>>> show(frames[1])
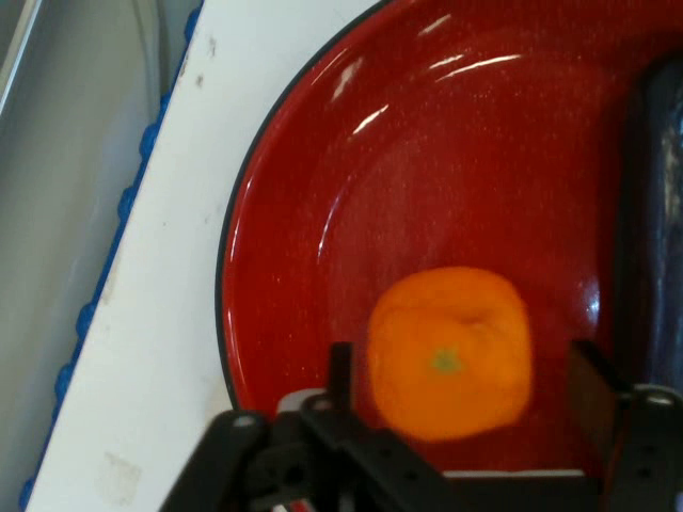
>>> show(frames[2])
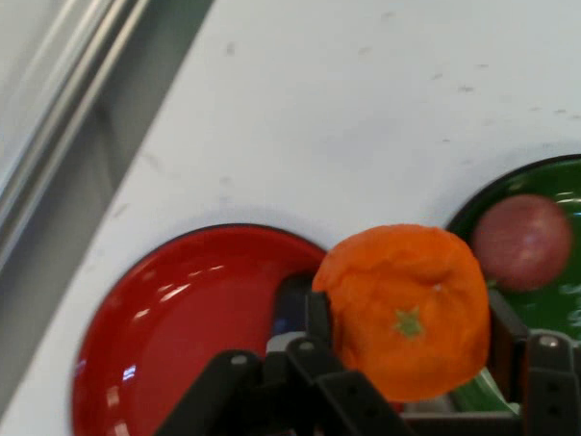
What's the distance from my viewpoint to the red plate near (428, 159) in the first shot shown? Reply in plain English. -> Looks like 0.268 m.
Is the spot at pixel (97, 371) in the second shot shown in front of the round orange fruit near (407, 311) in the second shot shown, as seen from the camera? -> nope
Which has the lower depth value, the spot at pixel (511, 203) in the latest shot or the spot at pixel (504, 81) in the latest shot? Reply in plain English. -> The spot at pixel (511, 203) in the latest shot is nearer the lens.
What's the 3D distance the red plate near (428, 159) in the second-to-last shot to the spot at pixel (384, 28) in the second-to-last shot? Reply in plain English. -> About 0.055 m apart.
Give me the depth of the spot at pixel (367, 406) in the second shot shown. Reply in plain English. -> Close to 0.102 m.
